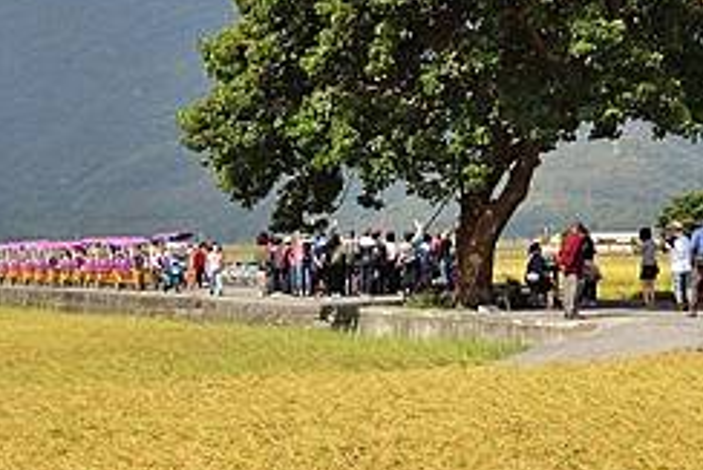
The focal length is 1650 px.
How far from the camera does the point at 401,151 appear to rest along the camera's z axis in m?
29.4

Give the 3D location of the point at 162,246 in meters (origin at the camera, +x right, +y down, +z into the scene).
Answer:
(-5.22, 0.30, 46.16)

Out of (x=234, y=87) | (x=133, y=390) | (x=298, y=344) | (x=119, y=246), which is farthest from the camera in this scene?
(x=119, y=246)

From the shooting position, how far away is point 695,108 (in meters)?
29.7

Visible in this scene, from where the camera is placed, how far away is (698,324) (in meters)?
22.8

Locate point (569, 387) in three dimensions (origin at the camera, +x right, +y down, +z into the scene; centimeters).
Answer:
(219, 153, 1658)

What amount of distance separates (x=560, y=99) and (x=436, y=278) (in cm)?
791

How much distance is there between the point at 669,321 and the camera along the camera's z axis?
23767 mm

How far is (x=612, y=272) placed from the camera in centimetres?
5332

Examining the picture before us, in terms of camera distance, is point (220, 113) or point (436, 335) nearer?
point (436, 335)

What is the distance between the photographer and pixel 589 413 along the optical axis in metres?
14.4

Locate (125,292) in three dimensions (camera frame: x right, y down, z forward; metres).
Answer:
(-5.20, 1.31, 38.51)

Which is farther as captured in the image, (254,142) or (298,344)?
(254,142)

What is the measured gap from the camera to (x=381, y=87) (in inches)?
1201

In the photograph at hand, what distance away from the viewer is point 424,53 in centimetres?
3014

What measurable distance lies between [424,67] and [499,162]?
8.13ft

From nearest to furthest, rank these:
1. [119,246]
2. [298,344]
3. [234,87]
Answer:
[298,344], [234,87], [119,246]

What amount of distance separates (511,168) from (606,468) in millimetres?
20292

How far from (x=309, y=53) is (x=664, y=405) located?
16.2 metres

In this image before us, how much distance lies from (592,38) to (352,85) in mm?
5230

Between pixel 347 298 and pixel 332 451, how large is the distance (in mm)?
23248

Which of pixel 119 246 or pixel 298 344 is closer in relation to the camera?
pixel 298 344

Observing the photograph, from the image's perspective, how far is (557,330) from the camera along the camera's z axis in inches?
931
